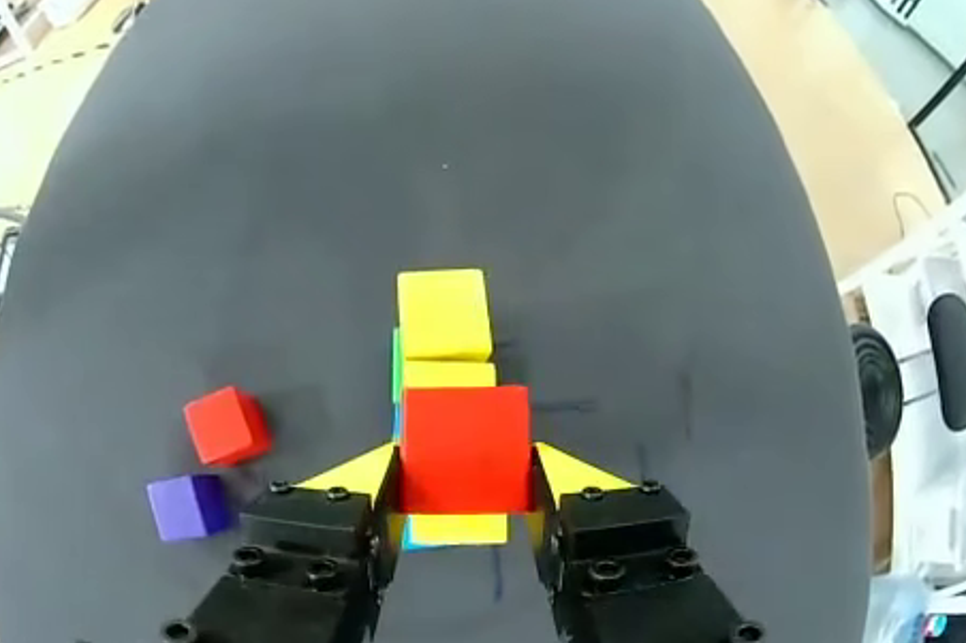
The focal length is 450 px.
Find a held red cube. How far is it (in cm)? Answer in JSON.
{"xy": [464, 449], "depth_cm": 9.9}
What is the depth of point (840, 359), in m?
0.264
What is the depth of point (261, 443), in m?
0.190
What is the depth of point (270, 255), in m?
0.244
